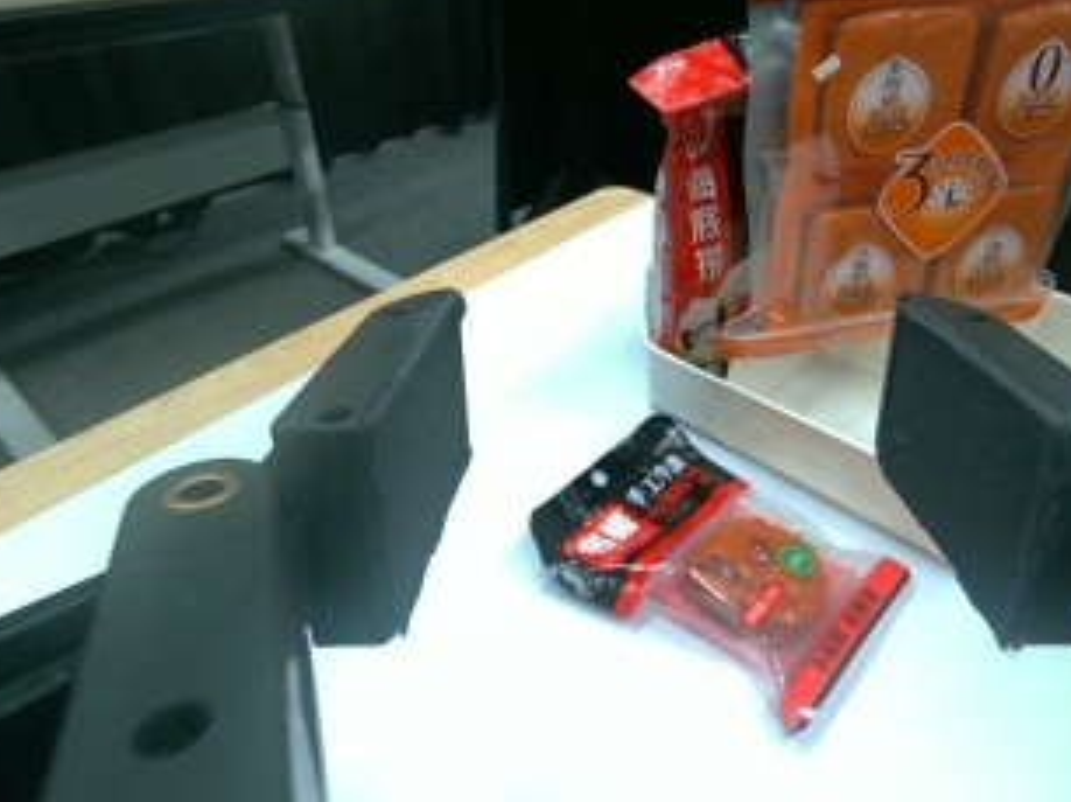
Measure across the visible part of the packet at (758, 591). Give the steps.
Physical span ≈ 15.0 cm
Endpoints: (581, 477), (855, 654)
Apparent span = √((855 − 581)² + (654 − 477)²) = 326 px
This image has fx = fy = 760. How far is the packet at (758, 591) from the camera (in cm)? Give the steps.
Depth = focal length × physical span ÷ apparent span = 760 × 15.0 ÷ 326 = 35.0 cm
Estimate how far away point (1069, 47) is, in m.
0.316
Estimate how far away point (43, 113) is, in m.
1.684
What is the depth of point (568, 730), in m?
0.297
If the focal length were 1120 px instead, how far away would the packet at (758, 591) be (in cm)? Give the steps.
Depth = focal length × physical span ÷ apparent span = 1120 × 15.0 ÷ 326 = 51.5 cm
